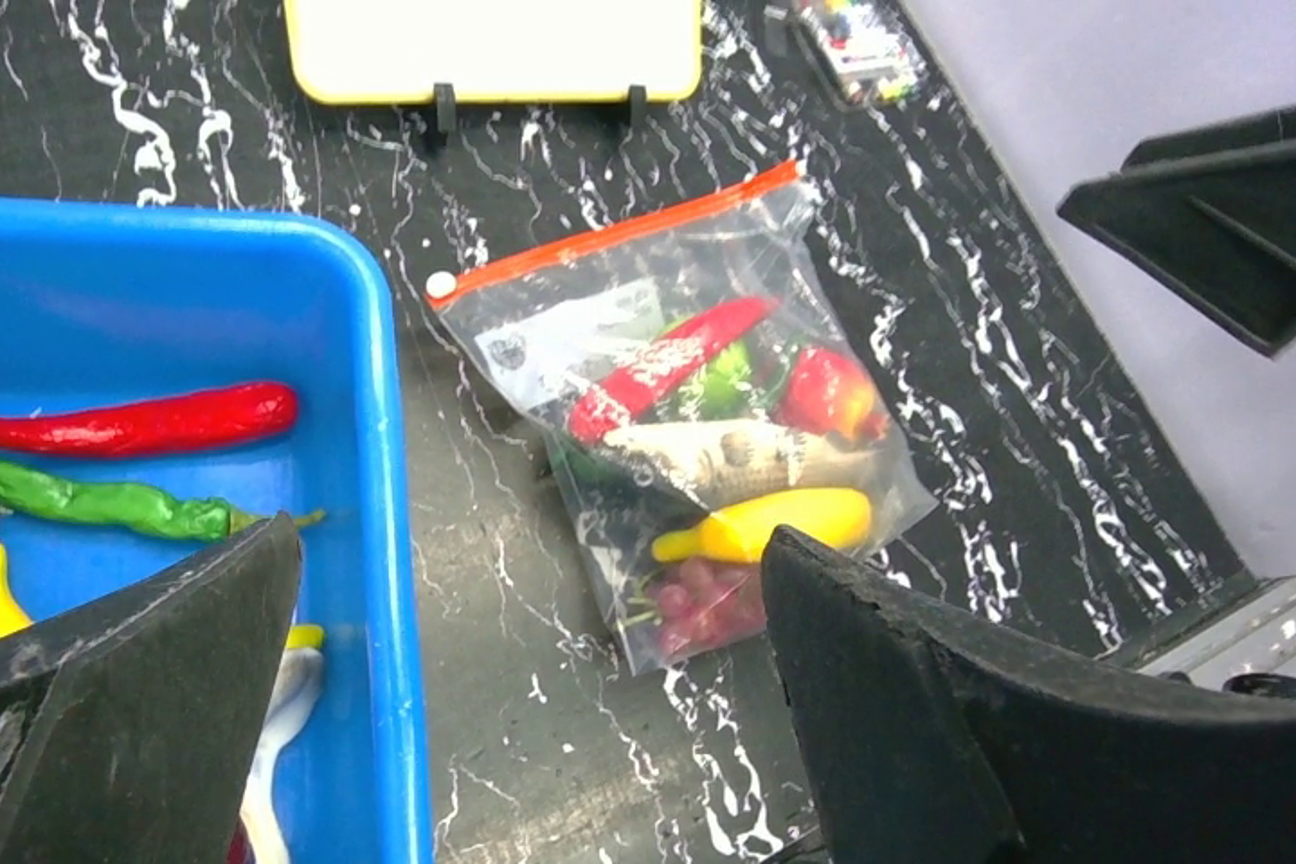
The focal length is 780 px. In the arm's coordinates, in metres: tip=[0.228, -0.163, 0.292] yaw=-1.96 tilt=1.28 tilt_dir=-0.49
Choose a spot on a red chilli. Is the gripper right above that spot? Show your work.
Red chilli: at (229, 414)
Going straight down, the gripper lands at: (399, 642)
Offset right in the picture ~ -0.080 m
Offset up in the picture ~ 0.119 m
Picture right, in the arm's axes = (cos(yaw), sin(yaw)) = (cos(-1.96), sin(-1.96)) = (-0.379, -0.925)
Picture up, in the arm's axes = (-sin(yaw), cos(yaw)) = (0.925, -0.379)
Move = offset right * picture right + offset up * picture up = -0.080 * (-0.379, -0.925) + 0.119 * (0.925, -0.379) = (0.140, 0.029) m
New position = tip + move = (0.228, -0.163) + (0.140, 0.029) = (0.368, -0.134) m
Distance to move = sqrt(0.140**2 + 0.029**2) = 0.143 m
Lined up (within 0.02 m)? 0.143 >= 0.02, so no
